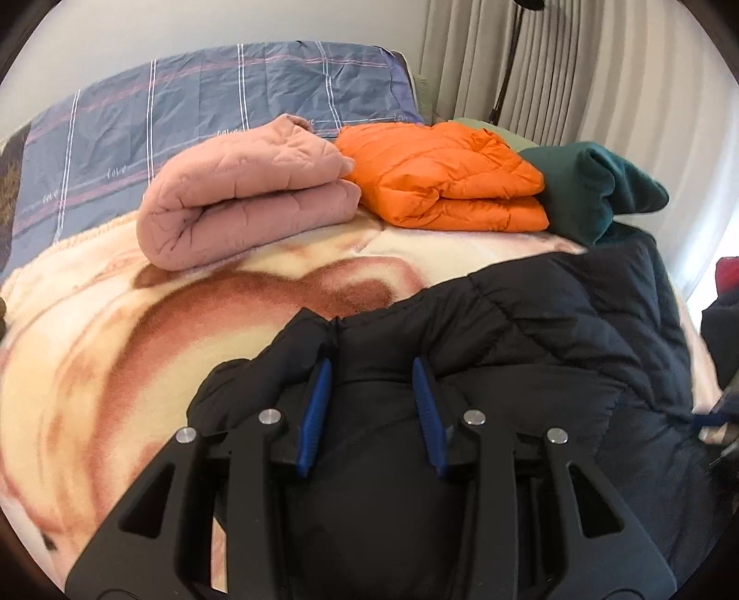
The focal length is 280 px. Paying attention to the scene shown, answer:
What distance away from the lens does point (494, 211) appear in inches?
11.15

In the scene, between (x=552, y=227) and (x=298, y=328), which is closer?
(x=298, y=328)

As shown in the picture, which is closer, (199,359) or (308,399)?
(308,399)

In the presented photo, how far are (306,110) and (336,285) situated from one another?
33.16 inches

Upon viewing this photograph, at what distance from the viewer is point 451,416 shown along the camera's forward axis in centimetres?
8.4

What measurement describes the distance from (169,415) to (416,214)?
26.4cm

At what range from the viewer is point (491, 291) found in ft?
0.464

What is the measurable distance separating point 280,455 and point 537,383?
0.116 m

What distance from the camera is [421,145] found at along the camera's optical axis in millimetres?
309

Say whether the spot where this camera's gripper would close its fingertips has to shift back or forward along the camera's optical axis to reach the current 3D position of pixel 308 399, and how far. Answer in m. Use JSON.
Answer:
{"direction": "back", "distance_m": 0.038}

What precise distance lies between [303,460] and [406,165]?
28.2cm

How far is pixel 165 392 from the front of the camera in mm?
131

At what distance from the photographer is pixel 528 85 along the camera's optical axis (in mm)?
767

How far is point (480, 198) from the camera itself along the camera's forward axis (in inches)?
11.08

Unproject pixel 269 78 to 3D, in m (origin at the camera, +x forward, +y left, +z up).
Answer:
(0.699, 0.328, 0.709)

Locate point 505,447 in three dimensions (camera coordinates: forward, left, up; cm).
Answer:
(6.4, -3.8, -4.3)

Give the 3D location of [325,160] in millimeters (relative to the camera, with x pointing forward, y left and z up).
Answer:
(245, 41, 124)

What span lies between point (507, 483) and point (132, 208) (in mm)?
847

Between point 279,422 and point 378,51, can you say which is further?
point 378,51

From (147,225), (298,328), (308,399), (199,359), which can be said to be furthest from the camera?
(147,225)

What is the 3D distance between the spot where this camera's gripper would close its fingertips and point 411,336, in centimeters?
2.5

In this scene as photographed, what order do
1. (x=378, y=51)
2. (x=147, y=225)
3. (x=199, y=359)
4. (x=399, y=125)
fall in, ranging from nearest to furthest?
(x=199, y=359) < (x=147, y=225) < (x=399, y=125) < (x=378, y=51)

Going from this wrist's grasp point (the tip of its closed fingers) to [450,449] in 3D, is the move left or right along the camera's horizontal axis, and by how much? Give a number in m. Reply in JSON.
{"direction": "right", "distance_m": 0.024}

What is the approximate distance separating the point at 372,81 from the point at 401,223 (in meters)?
0.947

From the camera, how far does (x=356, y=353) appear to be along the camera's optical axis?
0.131 metres

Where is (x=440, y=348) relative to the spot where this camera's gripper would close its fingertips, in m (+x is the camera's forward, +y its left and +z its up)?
(0.003, -0.035, 0.008)

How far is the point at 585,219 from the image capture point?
26.8 cm
